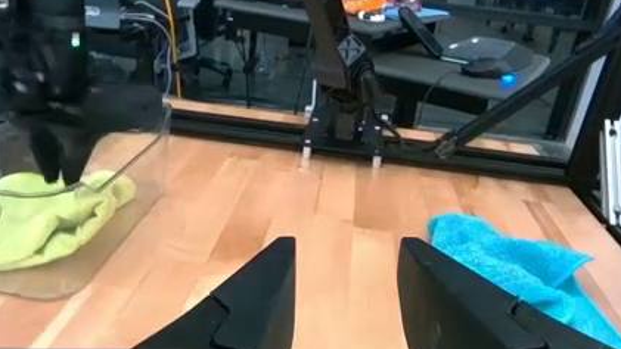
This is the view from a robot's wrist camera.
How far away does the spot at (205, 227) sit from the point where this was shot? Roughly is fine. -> 21 inches.
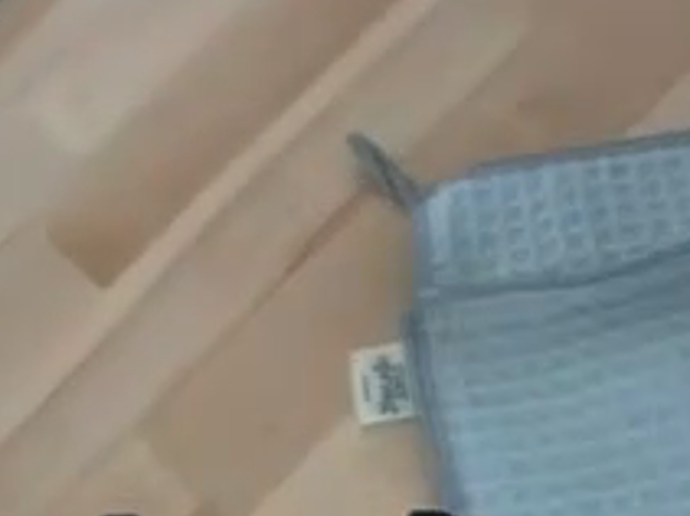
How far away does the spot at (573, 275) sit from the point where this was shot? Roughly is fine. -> 13 inches.
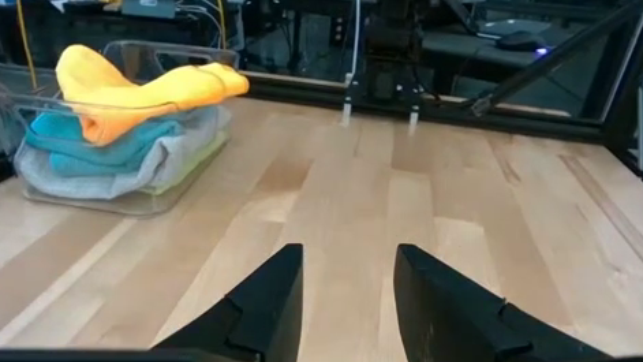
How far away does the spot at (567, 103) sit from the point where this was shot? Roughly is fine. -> 31 inches.
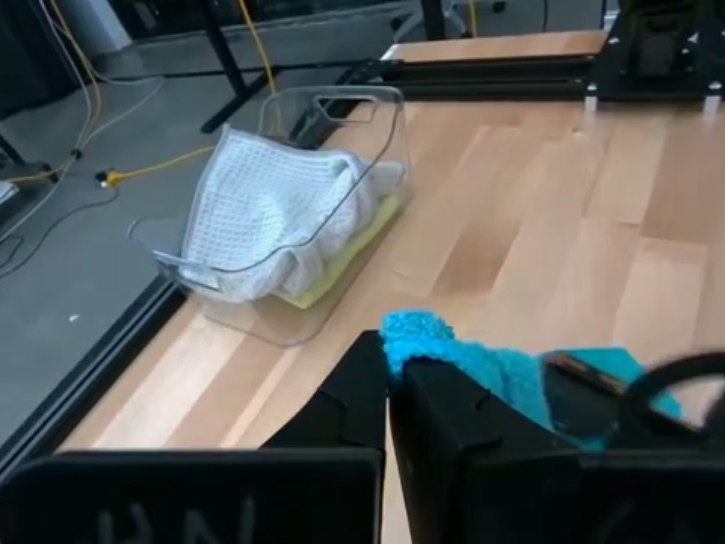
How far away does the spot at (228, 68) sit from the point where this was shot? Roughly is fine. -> 124 inches.
